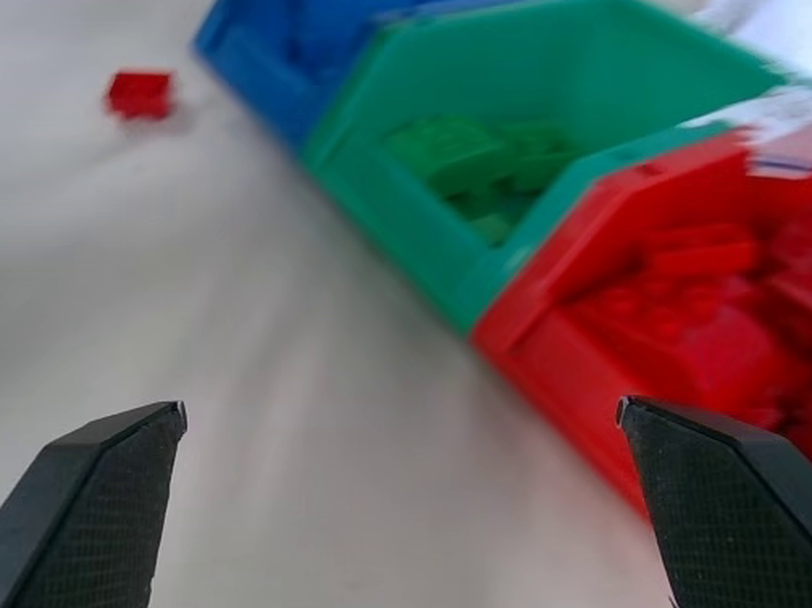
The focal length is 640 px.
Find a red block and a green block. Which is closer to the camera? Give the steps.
Red block: pixel (138, 94), depth ≈ 33.4 cm
Green block: pixel (454, 152), depth ≈ 27.3 cm
Depths: 27.3 < 33.4
Answer: green block
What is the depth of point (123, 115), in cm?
34.0
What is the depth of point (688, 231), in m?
0.223
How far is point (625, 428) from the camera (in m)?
0.103
